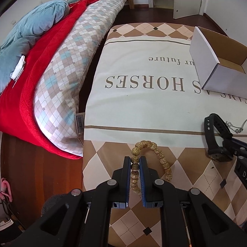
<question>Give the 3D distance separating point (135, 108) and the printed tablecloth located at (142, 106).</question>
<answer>11 mm</answer>
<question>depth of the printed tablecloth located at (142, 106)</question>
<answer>181 mm</answer>
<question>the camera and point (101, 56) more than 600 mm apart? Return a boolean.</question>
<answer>false</answer>
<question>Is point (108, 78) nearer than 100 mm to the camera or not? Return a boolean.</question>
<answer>false</answer>
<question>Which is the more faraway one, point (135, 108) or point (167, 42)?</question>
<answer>point (167, 42)</answer>
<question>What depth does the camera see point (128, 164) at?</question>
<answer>105 mm</answer>
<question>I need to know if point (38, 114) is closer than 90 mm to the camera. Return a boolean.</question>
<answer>false</answer>
